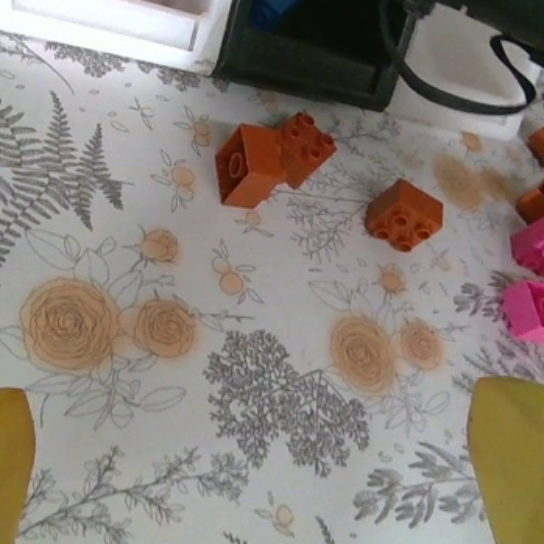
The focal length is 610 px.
**Question:** how much left or right till im lined up with the black container located at column 312, row 72
(in cm) No need to be exact. Number only. Use signs: + is right.
**Answer:** +4

**Question:** How far is the black container located at column 312, row 72 from me, looking through this camera, in cm? No need to be exact. Number only.
**Answer:** 35

**Question:** The orange legos located at column 272, row 155: left or right of the hand?
**Answer:** right

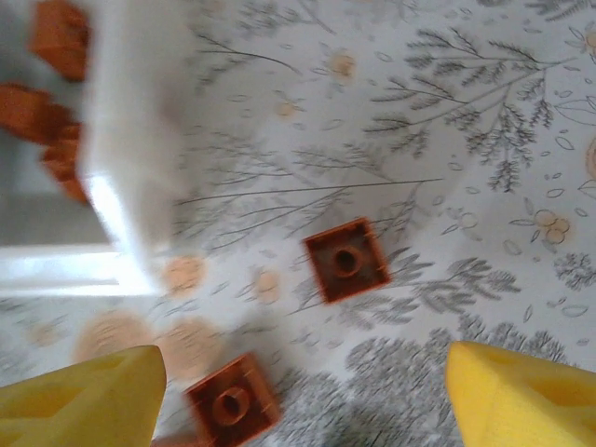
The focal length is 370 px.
**Question:** how much left or right till im lined up with the loose brown lego located at column 346, row 261
(in cm) No need to be exact. Number only. Count right as positive.
**Answer:** +2

**Question:** How far is the loose brown lego located at column 346, row 261 from me, looking through this camera, in cm? No need to be exact. Number only.
**Answer:** 16

